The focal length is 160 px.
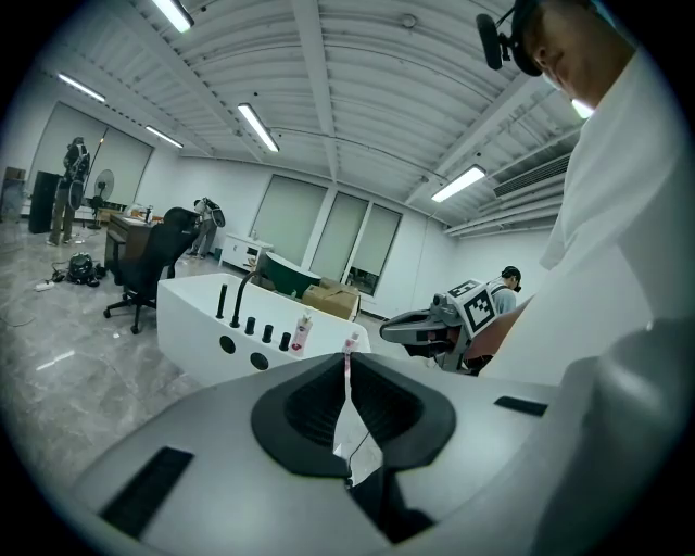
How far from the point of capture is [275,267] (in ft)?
9.662

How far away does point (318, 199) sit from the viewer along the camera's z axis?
3541 mm

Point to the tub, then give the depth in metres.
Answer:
(200,316), 0.707 metres

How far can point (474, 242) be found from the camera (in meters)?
2.932

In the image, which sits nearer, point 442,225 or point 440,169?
point 440,169

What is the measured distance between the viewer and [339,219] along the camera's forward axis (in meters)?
3.627

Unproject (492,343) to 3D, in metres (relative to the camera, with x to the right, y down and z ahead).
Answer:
(0.257, 0.116, 0.222)

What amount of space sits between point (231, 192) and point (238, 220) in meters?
0.812

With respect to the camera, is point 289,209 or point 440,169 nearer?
point 440,169

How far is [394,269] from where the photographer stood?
3.685 meters

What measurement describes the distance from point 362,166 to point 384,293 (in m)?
2.756

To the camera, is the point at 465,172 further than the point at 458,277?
No

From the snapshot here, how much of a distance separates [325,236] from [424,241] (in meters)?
2.302

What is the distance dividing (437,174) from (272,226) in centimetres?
348.0

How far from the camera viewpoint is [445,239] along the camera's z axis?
3556mm

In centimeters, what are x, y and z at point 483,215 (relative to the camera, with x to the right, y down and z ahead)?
(241.5, -110.3, 230.0)

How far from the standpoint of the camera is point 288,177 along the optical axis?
11.339 feet

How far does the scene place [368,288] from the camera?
381.3cm
